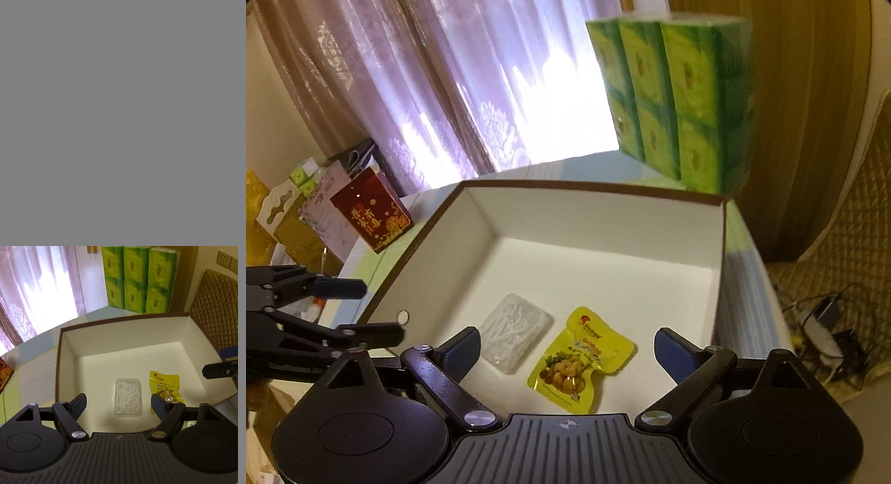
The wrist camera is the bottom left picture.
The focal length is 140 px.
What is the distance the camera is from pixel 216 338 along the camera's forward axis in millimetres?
654

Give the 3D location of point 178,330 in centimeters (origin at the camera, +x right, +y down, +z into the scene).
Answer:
(17.2, -9.8, 35.7)

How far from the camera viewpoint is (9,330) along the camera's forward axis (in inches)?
35.95

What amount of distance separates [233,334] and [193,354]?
1.582ft

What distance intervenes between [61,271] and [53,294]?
0.757 feet

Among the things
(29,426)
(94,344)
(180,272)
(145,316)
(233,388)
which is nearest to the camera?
(29,426)

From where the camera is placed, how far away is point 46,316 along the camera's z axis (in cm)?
116.2

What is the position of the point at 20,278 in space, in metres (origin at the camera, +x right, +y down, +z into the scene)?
(-0.825, -0.716, 0.729)

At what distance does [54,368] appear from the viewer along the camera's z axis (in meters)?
0.36

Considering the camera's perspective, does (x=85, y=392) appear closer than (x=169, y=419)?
No

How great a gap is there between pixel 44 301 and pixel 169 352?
1196 millimetres

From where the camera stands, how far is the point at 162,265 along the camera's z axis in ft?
0.99

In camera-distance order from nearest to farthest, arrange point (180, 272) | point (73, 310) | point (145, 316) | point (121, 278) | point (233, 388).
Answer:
point (233, 388)
point (145, 316)
point (121, 278)
point (180, 272)
point (73, 310)

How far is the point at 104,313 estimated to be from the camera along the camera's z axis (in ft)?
1.63

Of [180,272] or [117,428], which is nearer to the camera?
[117,428]

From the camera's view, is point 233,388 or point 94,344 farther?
point 94,344

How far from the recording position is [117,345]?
0.36m

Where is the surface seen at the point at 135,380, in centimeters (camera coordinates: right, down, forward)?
(3.6, 3.4, 30.2)

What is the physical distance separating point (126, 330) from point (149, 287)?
196 mm

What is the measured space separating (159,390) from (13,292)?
4.254 feet

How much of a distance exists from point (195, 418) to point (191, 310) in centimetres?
84.9

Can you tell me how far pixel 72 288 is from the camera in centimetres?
108.0

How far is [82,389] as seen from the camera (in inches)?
12.51
